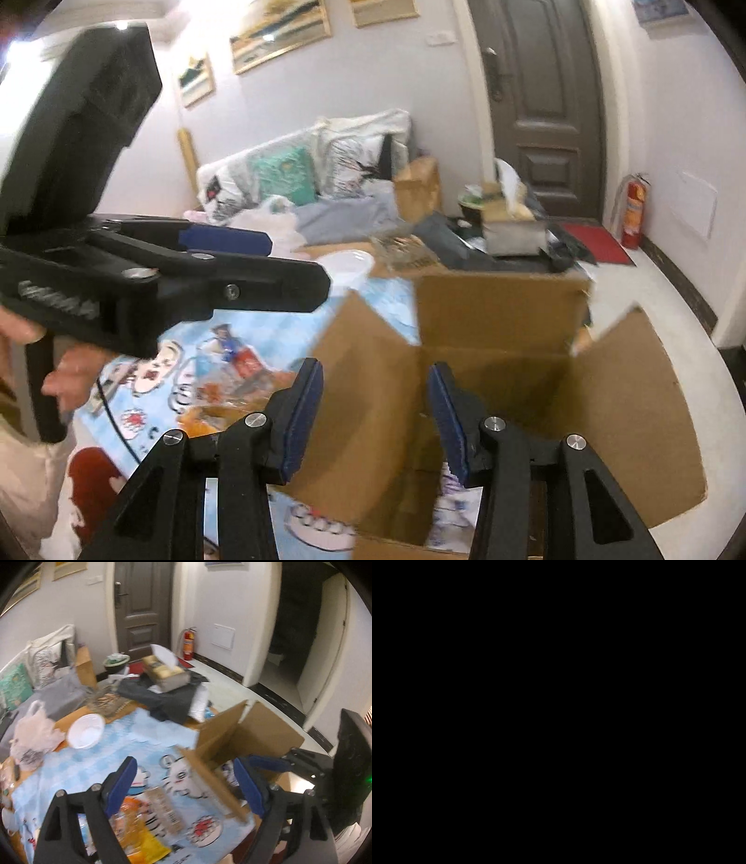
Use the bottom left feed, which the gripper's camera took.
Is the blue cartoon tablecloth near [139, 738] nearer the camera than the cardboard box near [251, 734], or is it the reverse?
The cardboard box

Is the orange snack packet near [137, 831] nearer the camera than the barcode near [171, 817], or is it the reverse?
The orange snack packet

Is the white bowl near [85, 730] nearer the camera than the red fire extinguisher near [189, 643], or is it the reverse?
The white bowl

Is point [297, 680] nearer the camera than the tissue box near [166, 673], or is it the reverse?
The tissue box near [166, 673]

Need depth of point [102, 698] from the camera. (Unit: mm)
505 millimeters

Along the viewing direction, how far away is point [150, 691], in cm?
40.0 centimeters

